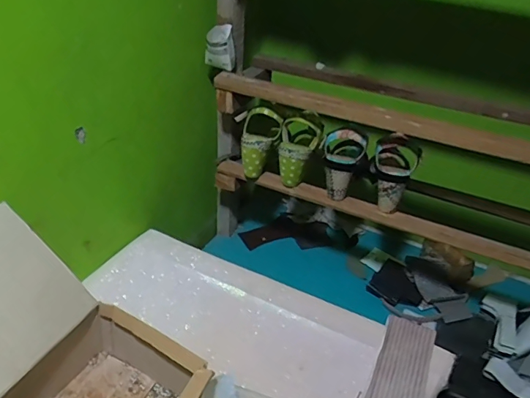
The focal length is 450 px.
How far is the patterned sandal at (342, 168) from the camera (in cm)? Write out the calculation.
Edge pixels: (361, 132), (330, 198)
Actual span across the line of sight ~ 14.3 cm
Span in pixels = sqrt((361 - 330)**2 + (198 - 132)**2) = 73 px
Distance = focal length * actual span / span in pixels = 450 * 14.3 / 73 = 88.2 cm
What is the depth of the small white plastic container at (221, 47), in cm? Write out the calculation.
Edge pixels: (226, 23), (226, 71)
Actual span across the line of sight ~ 9.4 cm
Span in pixels = 71 - 23 = 48 px
Distance = focal length * actual span / span in pixels = 450 * 9.4 / 48 = 88.1 cm
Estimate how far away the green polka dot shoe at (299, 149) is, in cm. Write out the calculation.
Edge pixels: (312, 122), (283, 184)
Actual span across the line of sight ~ 14.0 cm
Span in pixels = sqrt((312 - 283)**2 + (184 - 122)**2) = 68 px
Distance = focal length * actual span / span in pixels = 450 * 14.0 / 68 = 92.6 cm
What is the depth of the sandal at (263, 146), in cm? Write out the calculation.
Edge pixels: (268, 107), (249, 179)
Actual span across the line of sight ~ 15.2 cm
Span in pixels = sqrt((268 - 249)**2 + (179 - 107)**2) = 74 px
Distance = focal length * actual span / span in pixels = 450 * 15.2 / 74 = 92.4 cm
